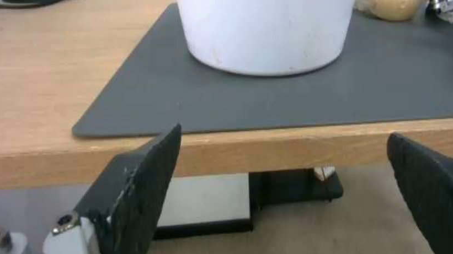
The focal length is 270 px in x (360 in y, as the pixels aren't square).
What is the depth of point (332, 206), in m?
1.25
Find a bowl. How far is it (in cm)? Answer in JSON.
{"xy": [268, 8], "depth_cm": 23.2}
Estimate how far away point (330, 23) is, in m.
0.26
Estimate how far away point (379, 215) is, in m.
1.21
